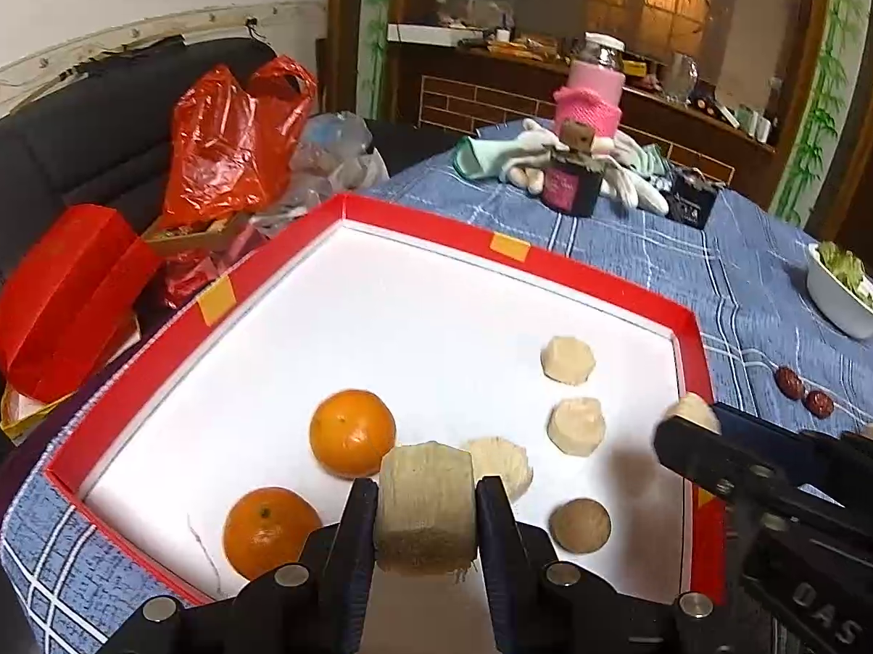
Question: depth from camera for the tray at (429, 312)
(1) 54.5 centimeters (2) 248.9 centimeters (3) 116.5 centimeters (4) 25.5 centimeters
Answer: 4

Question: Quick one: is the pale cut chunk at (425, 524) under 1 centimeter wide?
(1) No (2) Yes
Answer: 1

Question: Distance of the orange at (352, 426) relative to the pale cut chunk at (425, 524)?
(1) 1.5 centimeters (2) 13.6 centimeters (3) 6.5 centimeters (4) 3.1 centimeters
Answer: 3

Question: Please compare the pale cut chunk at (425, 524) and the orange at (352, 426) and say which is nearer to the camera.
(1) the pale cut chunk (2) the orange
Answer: 1

